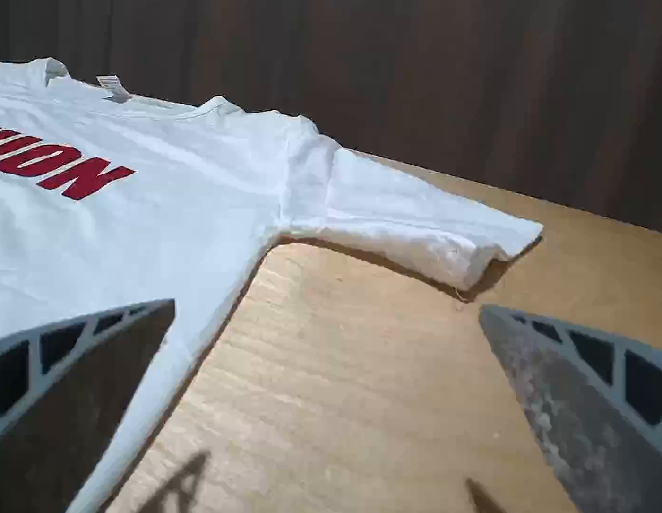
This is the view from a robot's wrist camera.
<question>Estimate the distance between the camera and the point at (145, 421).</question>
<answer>About 15.1 centimetres from the camera.</answer>
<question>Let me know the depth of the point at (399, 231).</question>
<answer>I'd estimate 25.5 centimetres.</answer>
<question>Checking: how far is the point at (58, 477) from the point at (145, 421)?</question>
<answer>8.3 centimetres or so.</answer>
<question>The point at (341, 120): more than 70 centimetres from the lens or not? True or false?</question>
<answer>true</answer>
